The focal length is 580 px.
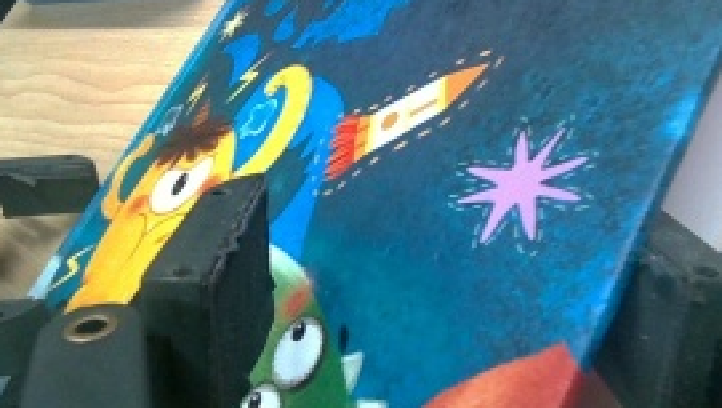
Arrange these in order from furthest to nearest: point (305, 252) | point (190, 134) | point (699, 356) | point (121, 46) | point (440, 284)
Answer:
point (121, 46) → point (190, 134) → point (305, 252) → point (440, 284) → point (699, 356)

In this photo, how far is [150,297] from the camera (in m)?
0.073

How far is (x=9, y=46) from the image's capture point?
0.433 meters

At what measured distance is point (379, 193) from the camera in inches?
4.75

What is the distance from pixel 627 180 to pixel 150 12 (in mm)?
298

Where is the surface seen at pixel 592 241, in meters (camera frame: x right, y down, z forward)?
(0.032, 0.005, 0.079)

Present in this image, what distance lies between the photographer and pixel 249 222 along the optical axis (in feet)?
0.295

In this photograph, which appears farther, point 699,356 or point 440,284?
point 440,284

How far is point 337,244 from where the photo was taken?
122mm

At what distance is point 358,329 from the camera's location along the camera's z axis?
0.098m

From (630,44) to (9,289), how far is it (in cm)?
26.8

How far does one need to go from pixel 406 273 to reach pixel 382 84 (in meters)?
0.073

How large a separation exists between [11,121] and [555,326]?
1.224 feet

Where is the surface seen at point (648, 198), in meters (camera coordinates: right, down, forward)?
(0.039, -0.001, 0.077)

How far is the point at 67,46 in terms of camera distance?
14.31 inches

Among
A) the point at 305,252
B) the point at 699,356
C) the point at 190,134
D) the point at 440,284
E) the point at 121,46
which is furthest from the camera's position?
the point at 121,46

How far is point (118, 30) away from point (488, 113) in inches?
11.28

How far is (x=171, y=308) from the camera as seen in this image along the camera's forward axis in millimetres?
73

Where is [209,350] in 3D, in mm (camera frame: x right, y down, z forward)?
(-19, 19, 74)

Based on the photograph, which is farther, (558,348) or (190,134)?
(190,134)

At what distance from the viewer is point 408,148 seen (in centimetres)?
12.3

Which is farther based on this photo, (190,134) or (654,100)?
(190,134)
